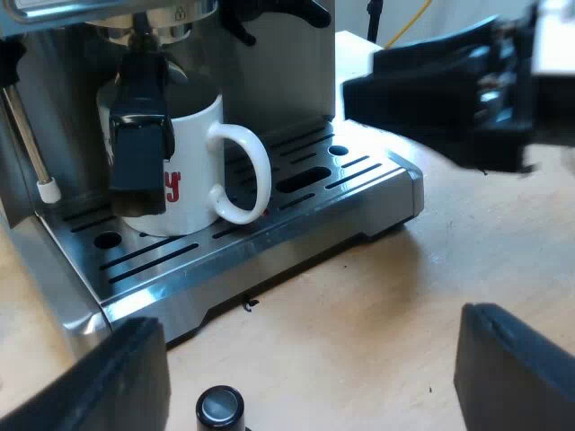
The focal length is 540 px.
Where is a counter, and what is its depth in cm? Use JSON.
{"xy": [386, 295], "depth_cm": 43.8}
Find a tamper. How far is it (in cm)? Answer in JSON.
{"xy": [220, 406], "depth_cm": 27.7}
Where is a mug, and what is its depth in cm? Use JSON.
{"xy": [184, 171], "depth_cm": 35.8}
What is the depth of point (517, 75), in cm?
25.0
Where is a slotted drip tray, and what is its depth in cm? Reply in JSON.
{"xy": [360, 184], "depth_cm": 45.6}
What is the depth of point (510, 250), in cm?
49.2
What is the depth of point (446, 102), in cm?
26.5
